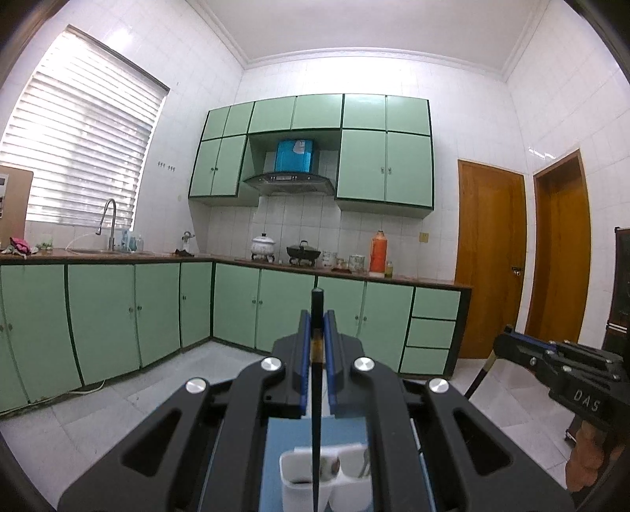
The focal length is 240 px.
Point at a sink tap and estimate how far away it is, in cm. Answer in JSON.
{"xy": [110, 244], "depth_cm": 129.3}
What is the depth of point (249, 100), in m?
2.627
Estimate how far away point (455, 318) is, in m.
1.583
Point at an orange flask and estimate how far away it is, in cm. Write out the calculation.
Position in the image: (379, 242)
Opposite edges: (376, 276), (380, 230)
Size in pixels = √((380 − 376)² + (276 − 230)²) = 46 px
True size ≈ 35.2 cm
Depth = focal length × true size / size in pixels = 240 × 35.2 / 46 = 183.7 cm
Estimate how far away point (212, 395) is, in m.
0.068
